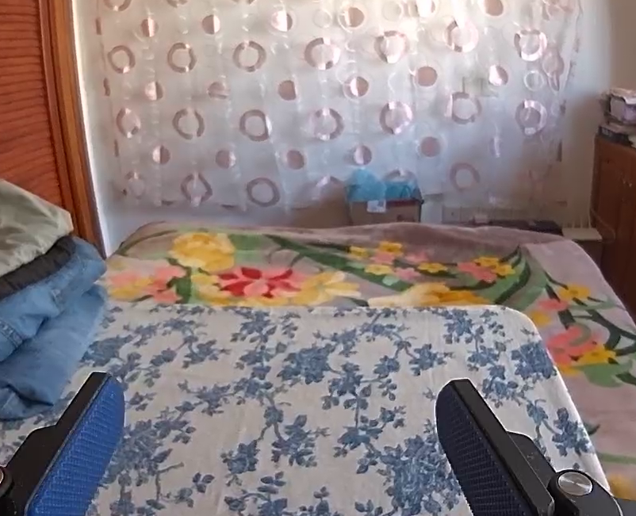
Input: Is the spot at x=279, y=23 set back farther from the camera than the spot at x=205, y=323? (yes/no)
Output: Yes.
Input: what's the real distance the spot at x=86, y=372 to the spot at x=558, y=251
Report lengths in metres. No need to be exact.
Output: 1.3
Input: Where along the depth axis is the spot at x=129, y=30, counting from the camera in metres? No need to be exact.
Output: 2.0
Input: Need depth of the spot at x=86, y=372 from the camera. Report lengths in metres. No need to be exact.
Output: 0.5
